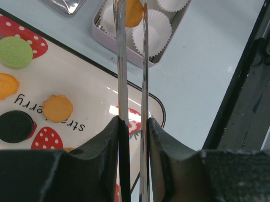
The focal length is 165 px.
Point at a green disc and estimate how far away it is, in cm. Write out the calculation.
Location: (15, 52)
Edge pixels: (16, 36), (16, 68)
Size in the image = 68 - 36 = 32 px
True size ~ 4.5 cm
Distance = focal length * true size / size in the image = 165 * 4.5 / 32 = 23.2 cm
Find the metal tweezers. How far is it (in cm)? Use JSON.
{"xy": [120, 75], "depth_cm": 14.8}
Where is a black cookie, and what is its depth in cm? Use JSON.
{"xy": [15, 126], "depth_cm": 23.3}
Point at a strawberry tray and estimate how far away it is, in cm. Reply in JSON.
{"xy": [84, 83], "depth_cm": 26.7}
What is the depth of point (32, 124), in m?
0.242
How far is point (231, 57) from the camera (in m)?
0.359
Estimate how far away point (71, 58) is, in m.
0.257
